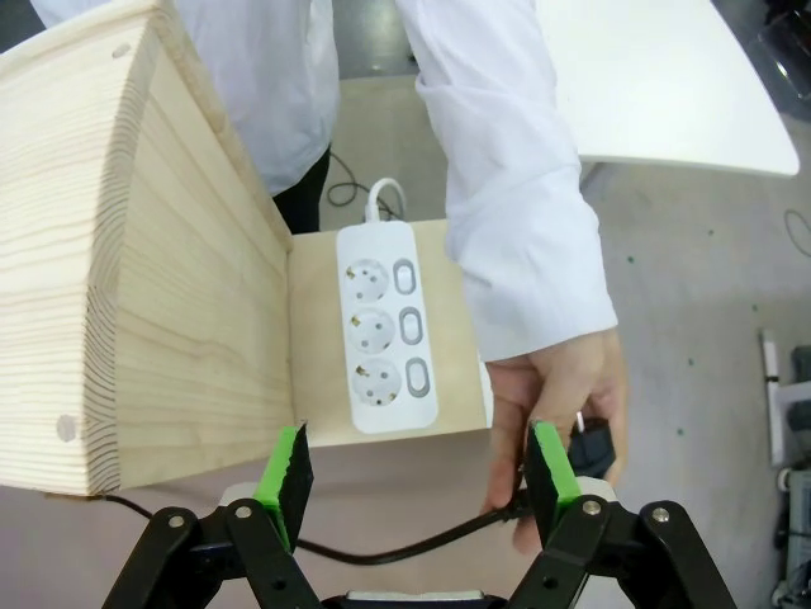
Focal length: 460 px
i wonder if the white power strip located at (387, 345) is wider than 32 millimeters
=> yes
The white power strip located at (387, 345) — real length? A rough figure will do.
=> 174 millimeters
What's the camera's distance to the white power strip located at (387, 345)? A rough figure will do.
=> 363 millimeters
